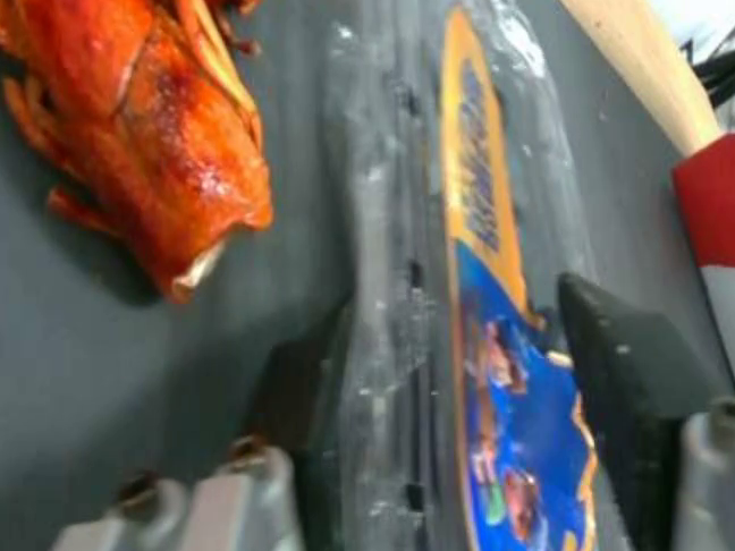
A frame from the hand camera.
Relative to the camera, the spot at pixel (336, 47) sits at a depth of 17.7 centimetres.
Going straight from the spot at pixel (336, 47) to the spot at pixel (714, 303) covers 34.9 centimetres.
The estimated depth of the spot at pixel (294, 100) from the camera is 15.8 centimetres.
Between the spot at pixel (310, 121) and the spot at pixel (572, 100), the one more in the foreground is the spot at pixel (310, 121).
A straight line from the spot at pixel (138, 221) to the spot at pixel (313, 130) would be 6.9 centimetres long.
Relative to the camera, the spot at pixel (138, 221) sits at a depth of 9.8 centimetres.
